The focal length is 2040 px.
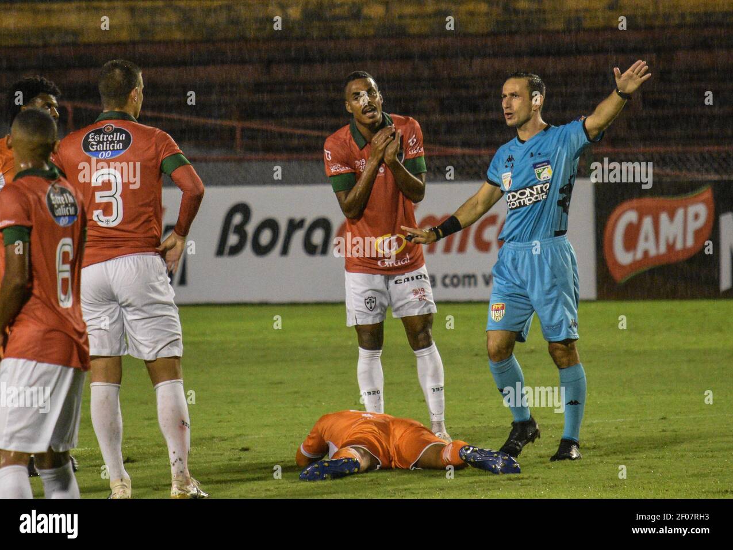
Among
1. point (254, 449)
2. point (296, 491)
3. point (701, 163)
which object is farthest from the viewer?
point (701, 163)

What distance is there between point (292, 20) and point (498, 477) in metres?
30.9

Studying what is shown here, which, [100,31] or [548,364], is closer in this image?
[548,364]

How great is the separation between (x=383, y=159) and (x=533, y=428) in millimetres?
1816

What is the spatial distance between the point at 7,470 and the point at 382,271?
5415mm

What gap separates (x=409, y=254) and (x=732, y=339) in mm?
9617

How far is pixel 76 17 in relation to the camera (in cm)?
4159

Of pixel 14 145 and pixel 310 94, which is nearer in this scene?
pixel 14 145

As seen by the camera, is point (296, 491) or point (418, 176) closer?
point (296, 491)

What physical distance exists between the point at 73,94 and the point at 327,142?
28211 millimetres

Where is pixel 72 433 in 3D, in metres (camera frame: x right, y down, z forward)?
(-1.14, 0.61, 7.90)

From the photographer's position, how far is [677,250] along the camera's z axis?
27.6 metres

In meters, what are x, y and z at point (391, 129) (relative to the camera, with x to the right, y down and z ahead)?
(0.15, -0.86, 12.04)

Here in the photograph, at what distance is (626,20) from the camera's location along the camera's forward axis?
1526 inches

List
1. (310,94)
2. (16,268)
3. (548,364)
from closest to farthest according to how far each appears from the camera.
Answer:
(16,268)
(548,364)
(310,94)

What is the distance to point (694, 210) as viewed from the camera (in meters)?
27.5

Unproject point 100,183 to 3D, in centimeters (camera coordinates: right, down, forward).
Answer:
(-127, -44, 978)

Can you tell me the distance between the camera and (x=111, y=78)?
987 centimetres

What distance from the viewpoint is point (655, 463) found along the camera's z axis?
1096cm

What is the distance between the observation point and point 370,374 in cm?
1259

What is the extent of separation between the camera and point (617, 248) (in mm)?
27816

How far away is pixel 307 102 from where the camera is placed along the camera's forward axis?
39.3 m

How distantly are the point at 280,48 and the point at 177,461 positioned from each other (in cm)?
3107
